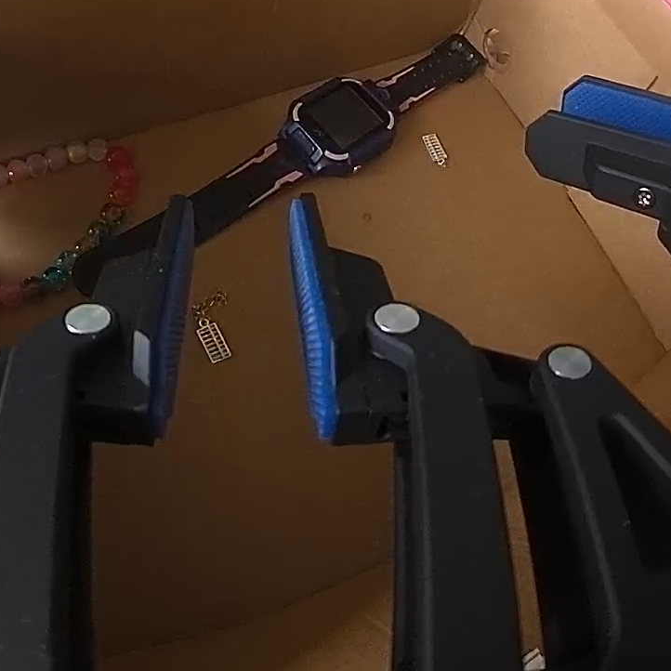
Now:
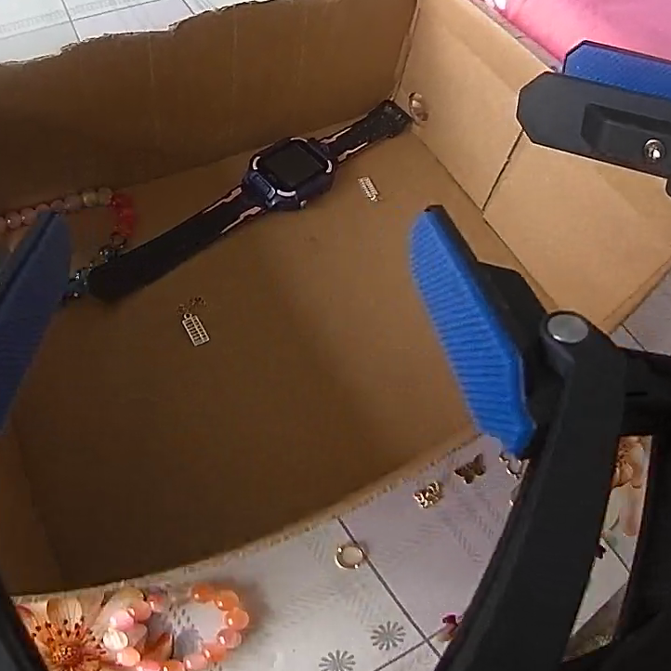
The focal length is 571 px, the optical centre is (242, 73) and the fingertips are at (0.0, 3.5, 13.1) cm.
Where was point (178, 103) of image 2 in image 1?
[200, 30]
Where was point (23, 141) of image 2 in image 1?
out of view
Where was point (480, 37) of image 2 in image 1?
out of view
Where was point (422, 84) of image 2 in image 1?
[503, 16]
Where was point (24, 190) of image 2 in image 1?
out of view
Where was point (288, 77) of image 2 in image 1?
out of view
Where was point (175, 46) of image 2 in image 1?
out of view
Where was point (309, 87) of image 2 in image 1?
[374, 11]
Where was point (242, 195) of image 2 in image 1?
[278, 154]
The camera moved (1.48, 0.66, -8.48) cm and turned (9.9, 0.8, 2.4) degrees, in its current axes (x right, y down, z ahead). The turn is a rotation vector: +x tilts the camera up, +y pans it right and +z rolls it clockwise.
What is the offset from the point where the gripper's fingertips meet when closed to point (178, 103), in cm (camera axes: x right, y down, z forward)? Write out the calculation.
In image 1: (200, 30)
Lens distortion: small
Corrected for the turn = (200, 30) rotated by (-9.9, -0.8, -2.4) degrees = (192, 131)
Disparity in y = 131 − 103 = 28 px
Pixels from centre = 131 − 73 = 58 px
Depth = (focal length × move down − pixels from centre × move ahead) / disparity = (571 × 0.66 − 58 × (-8.48)) / 28 = (376.86 − (-491.84)) / 28 = 868.7 / 28 = 31.0 cm
Right of the camera = (x − centre x) × depth / focal length = (178 − 242) × 31.0 / 571 = -3.5 cm
Down from the camera = (y − centre y) × depth / focal length = (103 − 73) × 31.0 / 571 = 1.6 cm
Offset = (right, down, depth) − fingertips = (-3.5, 1.6, 31.0) − (0.0, 3.5, 13.1) = (-3.5, -1.9, 17.9) cm
Between the fingers? no
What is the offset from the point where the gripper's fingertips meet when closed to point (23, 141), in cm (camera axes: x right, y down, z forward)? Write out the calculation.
In image 1: out of view, so can't triangulate
Depth by eye ≈ 27.9 cm
Right of the camera ≈ -11.4 cm
Down from the camera ≈ 3.6 cm
Offset = (right, down, depth) − fingertips = (-11.4, 3.6, 27.9) − (0.0, 3.5, 13.1) = (-11.4, 0.1, 14.8) cm
Between the fingers? no
